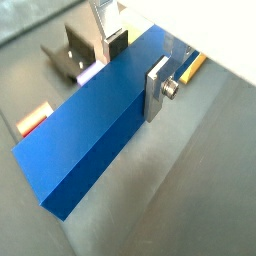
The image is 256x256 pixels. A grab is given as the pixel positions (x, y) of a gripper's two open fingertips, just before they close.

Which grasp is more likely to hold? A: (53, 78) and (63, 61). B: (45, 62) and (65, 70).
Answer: A

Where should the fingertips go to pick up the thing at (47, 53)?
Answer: [[50, 77], [67, 63]]

